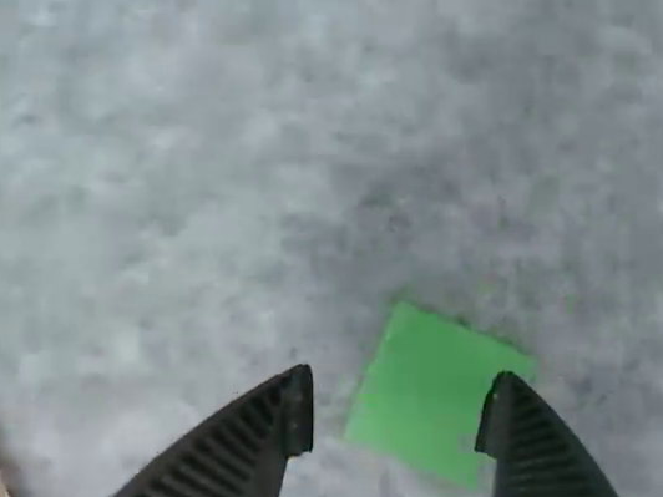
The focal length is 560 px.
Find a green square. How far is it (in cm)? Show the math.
Position in the image: (416, 409)
Opposite edges: (410, 464), (467, 329)
Size in pixels = sqrt((467 - 410)^2 + (464 - 329)^2) = 147 px
Actual size: about 3.5 cm
Distance from the camera = focal length * actual size / size in pixels = 560 * 3.5 / 147 = 13.3 cm
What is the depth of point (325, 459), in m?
0.146
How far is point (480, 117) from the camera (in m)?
0.134
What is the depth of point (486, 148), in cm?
13.5
